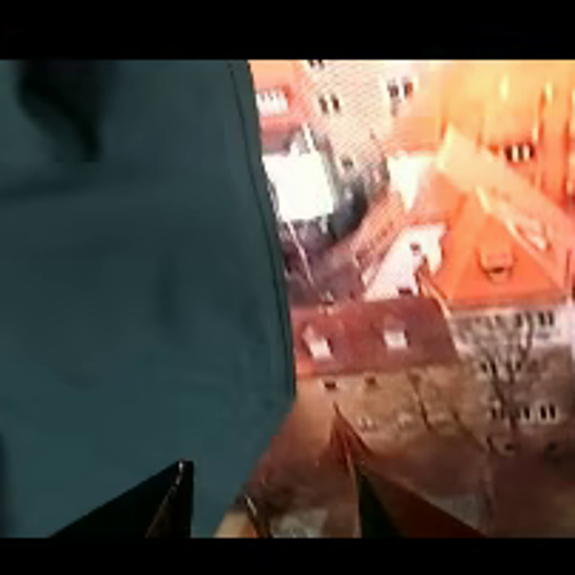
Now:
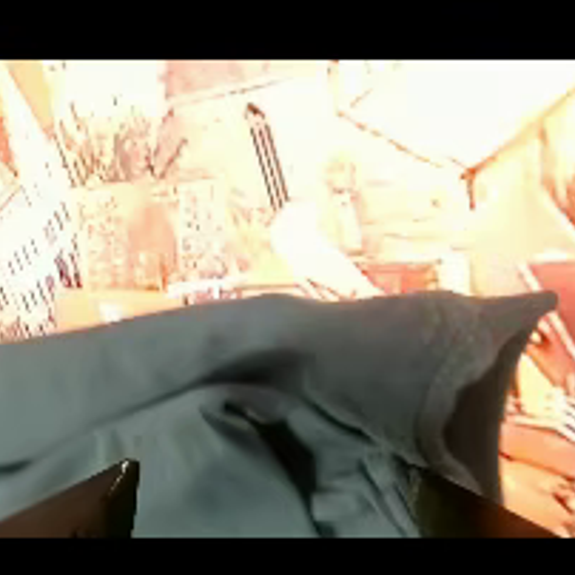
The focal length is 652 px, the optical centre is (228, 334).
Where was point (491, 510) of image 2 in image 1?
on the gripper
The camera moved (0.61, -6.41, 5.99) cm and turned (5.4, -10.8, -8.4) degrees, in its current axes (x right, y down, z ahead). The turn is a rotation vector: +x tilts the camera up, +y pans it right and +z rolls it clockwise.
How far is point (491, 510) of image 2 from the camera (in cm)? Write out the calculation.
Same point in image 1: it moves with the camera, so can't triangulate
Depth by eye ≈ 14.9 cm
